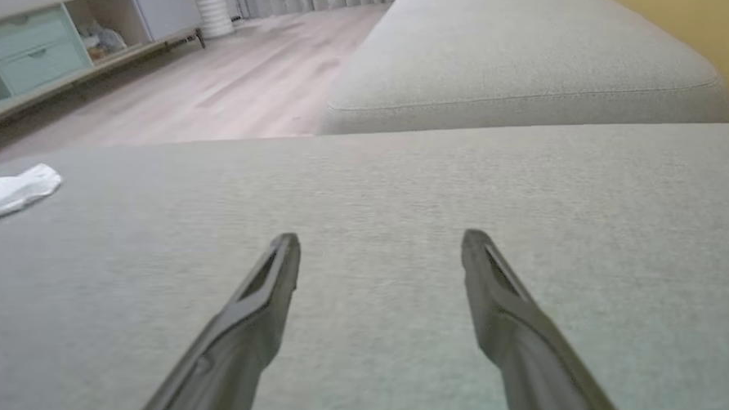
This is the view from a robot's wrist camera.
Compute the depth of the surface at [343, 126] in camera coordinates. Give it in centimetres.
57.4 cm.
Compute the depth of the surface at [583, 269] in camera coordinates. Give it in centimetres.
19.1 cm.
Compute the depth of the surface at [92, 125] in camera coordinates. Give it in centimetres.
182.7 cm.
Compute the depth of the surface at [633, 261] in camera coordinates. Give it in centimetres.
19.1 cm.
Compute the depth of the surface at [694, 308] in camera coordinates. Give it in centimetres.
16.5 cm.
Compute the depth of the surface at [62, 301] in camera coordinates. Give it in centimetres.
23.7 cm.
